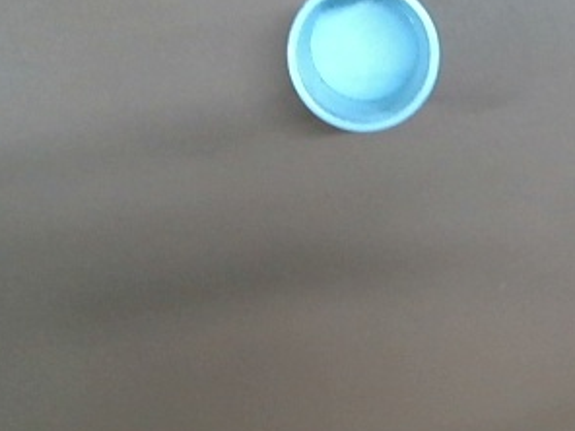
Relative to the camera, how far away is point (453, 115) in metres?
0.542

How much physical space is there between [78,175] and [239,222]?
0.125 m

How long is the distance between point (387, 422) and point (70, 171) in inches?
12.50

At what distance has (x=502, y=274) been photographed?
1.859ft

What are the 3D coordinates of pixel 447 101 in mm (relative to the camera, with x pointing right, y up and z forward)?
(117, 83, 540)

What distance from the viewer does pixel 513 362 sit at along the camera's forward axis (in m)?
0.584

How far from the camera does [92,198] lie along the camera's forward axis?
599mm

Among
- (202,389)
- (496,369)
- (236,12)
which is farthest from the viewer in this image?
(202,389)

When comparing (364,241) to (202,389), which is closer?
(364,241)

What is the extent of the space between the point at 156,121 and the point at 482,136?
0.240 metres

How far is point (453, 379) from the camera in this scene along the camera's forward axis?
0.595 m

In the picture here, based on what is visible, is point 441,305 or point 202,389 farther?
point 202,389

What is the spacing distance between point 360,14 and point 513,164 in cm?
15.6

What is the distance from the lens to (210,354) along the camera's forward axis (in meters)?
0.620

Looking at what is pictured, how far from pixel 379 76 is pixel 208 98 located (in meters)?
0.127

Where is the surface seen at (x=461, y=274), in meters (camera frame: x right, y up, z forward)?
(0.135, -0.046, 0.572)

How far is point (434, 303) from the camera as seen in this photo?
581mm

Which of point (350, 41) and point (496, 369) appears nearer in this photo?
point (350, 41)

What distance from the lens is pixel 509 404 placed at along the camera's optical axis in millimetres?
594

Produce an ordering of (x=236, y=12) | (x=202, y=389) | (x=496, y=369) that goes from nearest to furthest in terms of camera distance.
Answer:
(x=236, y=12)
(x=496, y=369)
(x=202, y=389)

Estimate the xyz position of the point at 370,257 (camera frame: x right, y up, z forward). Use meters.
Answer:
(0.064, -0.032, 0.579)

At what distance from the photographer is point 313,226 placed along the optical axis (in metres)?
0.579

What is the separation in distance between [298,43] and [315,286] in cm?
20.6
